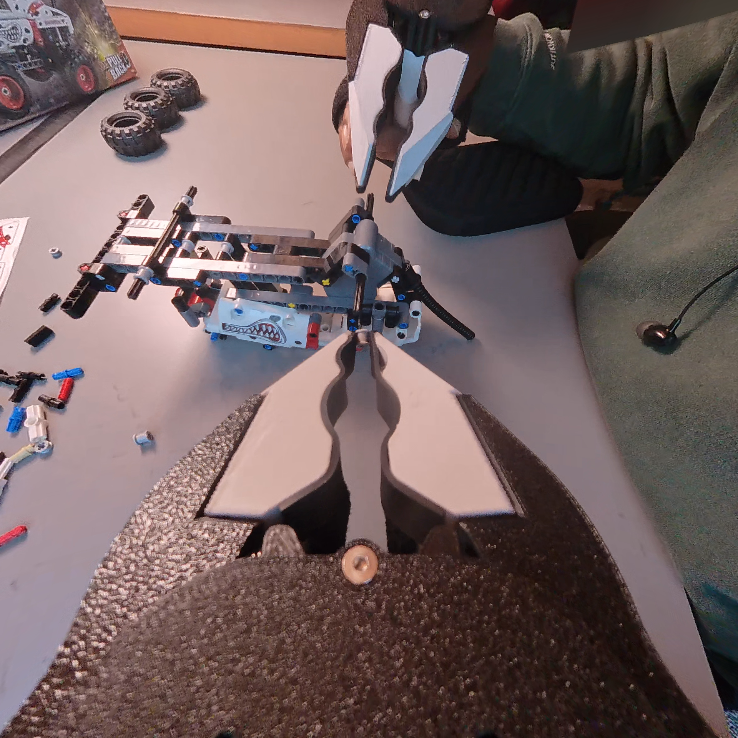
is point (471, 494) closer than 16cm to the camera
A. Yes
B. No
A
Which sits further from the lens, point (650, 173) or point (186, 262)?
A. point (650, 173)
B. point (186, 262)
A
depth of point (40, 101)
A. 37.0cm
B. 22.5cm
A
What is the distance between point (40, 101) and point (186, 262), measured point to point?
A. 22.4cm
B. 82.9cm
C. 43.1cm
C
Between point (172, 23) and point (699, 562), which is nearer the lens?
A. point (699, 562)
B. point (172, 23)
A
